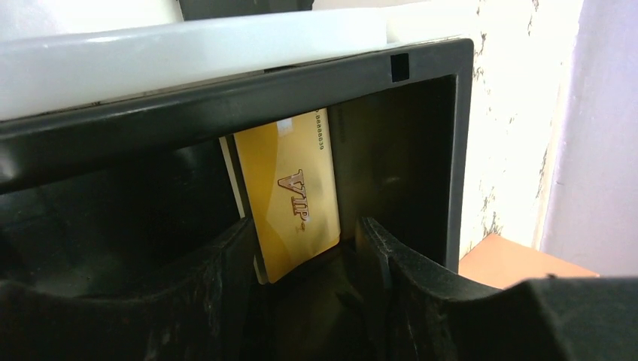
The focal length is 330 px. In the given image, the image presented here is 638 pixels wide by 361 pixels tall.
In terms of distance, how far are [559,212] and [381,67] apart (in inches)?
16.59

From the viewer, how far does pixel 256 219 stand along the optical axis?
0.154 m

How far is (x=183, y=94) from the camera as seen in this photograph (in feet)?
0.190

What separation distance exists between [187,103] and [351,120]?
0.095 meters

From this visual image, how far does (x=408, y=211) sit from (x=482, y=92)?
170 millimetres

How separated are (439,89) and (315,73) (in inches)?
1.99

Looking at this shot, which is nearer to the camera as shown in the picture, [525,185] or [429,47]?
[429,47]

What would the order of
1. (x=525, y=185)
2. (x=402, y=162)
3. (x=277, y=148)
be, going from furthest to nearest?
1. (x=525, y=185)
2. (x=277, y=148)
3. (x=402, y=162)

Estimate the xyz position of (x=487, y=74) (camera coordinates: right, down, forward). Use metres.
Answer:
(0.127, -0.083, 0.247)

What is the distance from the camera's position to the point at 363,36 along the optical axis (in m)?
0.077

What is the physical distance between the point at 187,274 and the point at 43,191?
0.070 meters

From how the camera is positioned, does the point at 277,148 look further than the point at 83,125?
Yes

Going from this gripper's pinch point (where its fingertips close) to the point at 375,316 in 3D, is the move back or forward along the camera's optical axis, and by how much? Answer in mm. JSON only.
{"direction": "back", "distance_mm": 39}

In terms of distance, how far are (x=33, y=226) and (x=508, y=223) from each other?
37.9 cm

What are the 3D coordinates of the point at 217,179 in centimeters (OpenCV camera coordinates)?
(-4.6, -0.1, 14.4)

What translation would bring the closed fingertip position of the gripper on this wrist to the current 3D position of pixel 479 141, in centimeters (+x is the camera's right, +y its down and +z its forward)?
(13.6, -5.3, 11.7)

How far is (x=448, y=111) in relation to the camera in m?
0.103

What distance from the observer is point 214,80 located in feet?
0.206

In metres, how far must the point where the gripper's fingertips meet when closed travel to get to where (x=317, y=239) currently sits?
0.034

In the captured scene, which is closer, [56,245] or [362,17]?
[362,17]

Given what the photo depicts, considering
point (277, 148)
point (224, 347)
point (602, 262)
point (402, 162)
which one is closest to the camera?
point (224, 347)

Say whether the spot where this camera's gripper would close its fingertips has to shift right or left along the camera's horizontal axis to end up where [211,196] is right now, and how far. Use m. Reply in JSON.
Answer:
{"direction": "left", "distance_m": 0.042}

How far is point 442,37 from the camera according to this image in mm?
94

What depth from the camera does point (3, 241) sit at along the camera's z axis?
108mm

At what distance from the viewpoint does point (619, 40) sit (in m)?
0.305

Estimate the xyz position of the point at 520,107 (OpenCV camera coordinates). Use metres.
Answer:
(0.179, -0.067, 0.291)

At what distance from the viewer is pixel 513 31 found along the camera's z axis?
0.829ft
